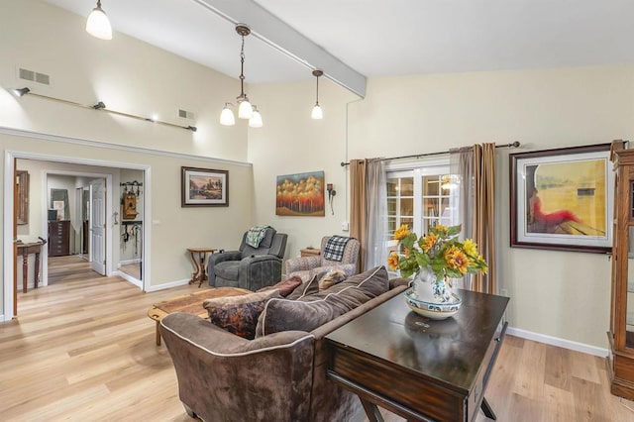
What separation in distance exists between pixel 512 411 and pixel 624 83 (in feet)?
10.1

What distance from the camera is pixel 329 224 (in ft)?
16.8

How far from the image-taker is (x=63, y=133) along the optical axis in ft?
13.6

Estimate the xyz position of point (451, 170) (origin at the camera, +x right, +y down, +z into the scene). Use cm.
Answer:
(166, -50, 372)

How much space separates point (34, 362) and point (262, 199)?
4099 mm

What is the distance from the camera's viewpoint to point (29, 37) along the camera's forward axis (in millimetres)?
3840

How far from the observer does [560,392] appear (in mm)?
2354

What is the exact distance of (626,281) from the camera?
7.73ft

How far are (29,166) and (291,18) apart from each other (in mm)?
6232

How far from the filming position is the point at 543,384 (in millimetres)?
2457

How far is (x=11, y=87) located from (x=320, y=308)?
15.7 ft

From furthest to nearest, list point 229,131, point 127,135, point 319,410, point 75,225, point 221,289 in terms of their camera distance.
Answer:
point 75,225
point 229,131
point 127,135
point 221,289
point 319,410

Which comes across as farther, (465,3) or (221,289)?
(221,289)

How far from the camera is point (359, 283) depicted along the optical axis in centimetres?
221

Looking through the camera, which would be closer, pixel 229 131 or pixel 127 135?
pixel 127 135

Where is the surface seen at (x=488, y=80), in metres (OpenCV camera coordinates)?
(2.02, -1.53, 3.53)

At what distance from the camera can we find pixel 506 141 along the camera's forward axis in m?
3.41

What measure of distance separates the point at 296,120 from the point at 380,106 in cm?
173

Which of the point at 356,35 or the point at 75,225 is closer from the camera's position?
the point at 356,35

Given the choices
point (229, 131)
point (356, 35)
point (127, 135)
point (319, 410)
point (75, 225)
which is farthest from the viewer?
point (75, 225)

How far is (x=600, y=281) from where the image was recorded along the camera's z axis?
2922 mm

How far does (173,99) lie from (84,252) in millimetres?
5813

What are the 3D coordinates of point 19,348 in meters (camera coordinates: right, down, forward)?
(-2.98, 1.37, 3.00)
